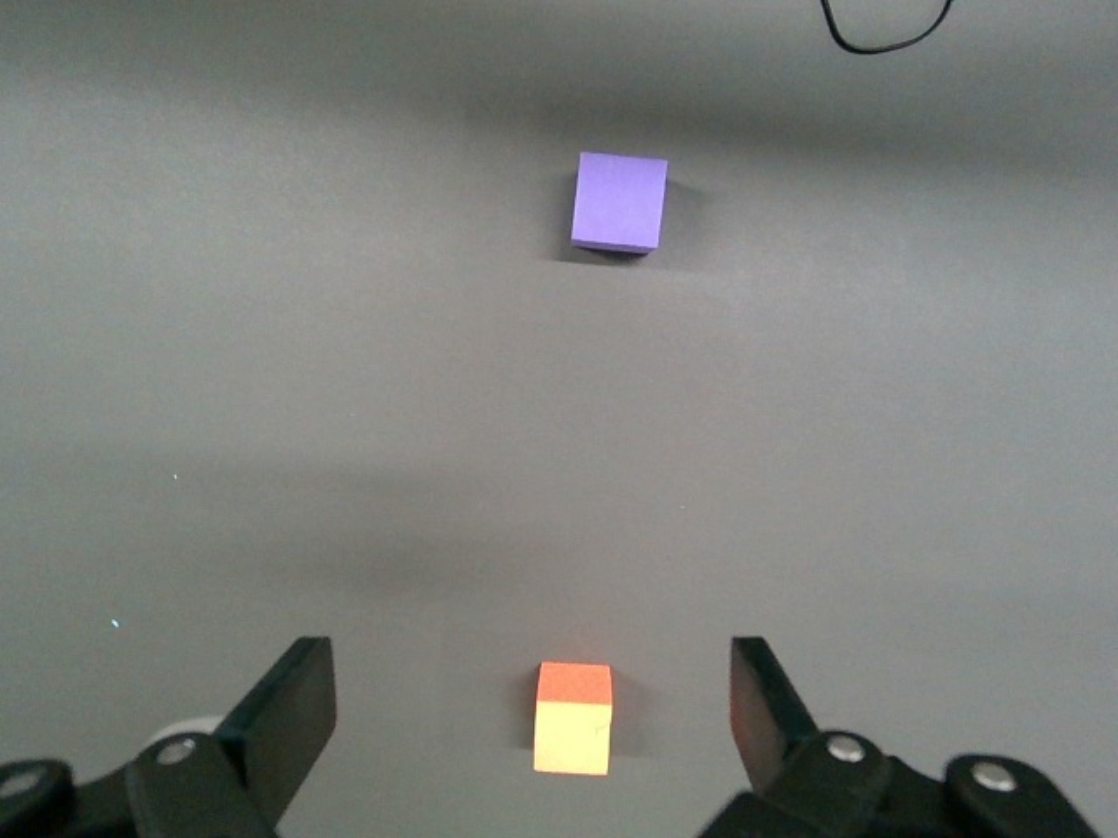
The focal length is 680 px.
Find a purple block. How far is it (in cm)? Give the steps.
Pixel: (617, 201)
Endpoints: (613, 251), (624, 156)
Size in the image = √((624 - 613)² + (251 - 156)²) = 96 px
Physical size ≈ 6.5 cm
Depth = focal length × physical size / size in the image = 680 × 6.5 / 96 = 46.0 cm
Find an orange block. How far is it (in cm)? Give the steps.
Pixel: (573, 718)
Endpoints: (570, 774), (576, 663)
Size in the image = √((576 - 570)² + (774 - 663)²) = 111 px
Physical size ≈ 8.6 cm
Depth = focal length × physical size / size in the image = 680 × 8.6 / 111 = 52.7 cm
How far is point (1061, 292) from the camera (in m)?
0.529
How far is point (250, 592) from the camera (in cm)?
58.4
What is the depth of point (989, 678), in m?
0.580
